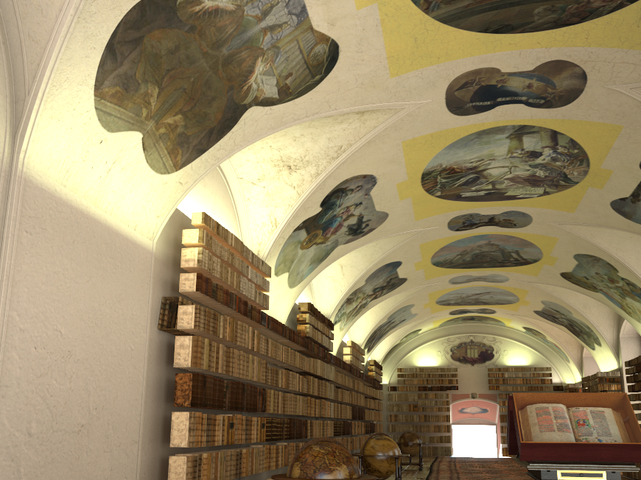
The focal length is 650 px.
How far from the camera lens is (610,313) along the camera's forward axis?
26.6 meters

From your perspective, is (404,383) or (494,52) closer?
(494,52)

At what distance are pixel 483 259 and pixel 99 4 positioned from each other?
1909cm

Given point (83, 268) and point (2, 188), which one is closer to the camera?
point (2, 188)

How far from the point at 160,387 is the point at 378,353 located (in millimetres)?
27420

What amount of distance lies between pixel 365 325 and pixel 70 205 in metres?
22.1

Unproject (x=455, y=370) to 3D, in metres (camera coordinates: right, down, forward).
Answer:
(7.59, 7.34, 36.37)

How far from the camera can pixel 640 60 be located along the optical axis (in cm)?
1049

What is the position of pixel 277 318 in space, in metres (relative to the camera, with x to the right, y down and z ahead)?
(-1.08, 1.97, 16.33)

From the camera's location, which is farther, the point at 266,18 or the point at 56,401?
the point at 266,18

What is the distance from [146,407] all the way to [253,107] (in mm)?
4663

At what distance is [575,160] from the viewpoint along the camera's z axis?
47.7ft

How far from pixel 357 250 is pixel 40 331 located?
45.7ft

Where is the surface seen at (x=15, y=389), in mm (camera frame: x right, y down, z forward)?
(-2990, 1461, 6344)

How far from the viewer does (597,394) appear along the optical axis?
24.1ft

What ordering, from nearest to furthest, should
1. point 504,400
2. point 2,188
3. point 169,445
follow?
point 2,188, point 169,445, point 504,400

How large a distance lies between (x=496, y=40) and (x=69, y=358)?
25.6ft

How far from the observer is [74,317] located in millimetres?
7446

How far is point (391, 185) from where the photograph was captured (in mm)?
15366

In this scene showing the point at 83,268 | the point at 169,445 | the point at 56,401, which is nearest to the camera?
the point at 56,401

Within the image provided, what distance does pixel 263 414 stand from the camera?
14701mm

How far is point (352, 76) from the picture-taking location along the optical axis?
10.5 meters

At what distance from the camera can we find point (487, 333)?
37.4m
